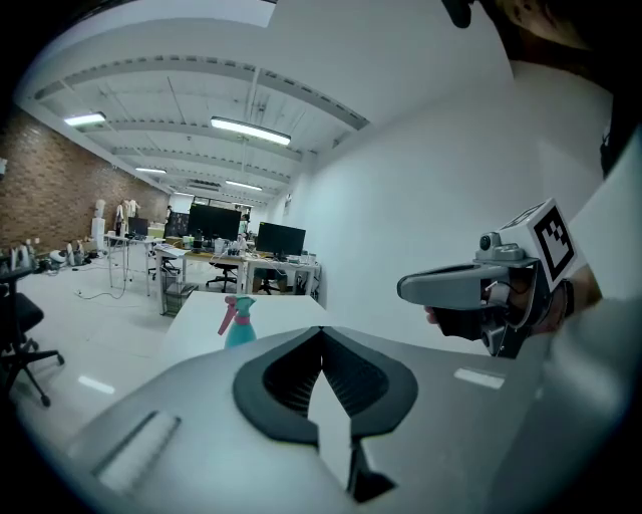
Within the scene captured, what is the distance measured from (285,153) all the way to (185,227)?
233.1cm

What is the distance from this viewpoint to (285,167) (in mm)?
3620

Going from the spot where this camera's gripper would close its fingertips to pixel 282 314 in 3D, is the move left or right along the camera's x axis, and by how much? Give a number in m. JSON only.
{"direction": "left", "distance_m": 0.162}

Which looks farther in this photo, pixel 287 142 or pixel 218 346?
pixel 287 142

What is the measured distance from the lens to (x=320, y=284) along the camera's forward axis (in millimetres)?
2013

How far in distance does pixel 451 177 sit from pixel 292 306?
127.3cm

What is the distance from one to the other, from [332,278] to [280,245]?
0.76 meters

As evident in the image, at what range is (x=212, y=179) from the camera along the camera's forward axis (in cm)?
403.9

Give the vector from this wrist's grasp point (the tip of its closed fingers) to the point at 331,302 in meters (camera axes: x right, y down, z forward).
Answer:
(0.127, 0.536, 1.655)

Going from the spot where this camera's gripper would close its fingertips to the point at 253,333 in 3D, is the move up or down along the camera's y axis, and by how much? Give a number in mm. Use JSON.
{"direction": "down", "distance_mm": 103}

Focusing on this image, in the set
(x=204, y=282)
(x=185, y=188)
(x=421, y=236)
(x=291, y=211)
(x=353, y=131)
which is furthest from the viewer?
(x=185, y=188)

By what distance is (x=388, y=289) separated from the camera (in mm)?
1139

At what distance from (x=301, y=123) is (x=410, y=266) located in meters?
2.51

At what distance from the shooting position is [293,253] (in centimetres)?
190.8

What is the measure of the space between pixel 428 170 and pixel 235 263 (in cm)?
195.5

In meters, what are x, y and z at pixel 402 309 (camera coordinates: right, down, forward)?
(0.612, 0.416, 1.004)

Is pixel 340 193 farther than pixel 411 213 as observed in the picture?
Yes

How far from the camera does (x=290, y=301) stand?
0.72m

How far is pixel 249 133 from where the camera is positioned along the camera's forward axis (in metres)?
1.62

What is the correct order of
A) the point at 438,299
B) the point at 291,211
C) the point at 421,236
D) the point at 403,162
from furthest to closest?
1. the point at 291,211
2. the point at 403,162
3. the point at 421,236
4. the point at 438,299

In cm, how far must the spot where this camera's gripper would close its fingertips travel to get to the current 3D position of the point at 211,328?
47.1

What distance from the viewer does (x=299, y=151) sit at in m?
2.75

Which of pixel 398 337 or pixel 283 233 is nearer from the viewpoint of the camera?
pixel 398 337

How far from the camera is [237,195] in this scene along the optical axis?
4.59m

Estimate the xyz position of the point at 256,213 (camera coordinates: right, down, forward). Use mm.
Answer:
(-2418, -1532, 5360)

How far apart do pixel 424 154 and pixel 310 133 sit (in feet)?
6.56

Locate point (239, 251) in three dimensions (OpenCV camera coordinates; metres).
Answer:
(-0.868, -0.025, 1.506)
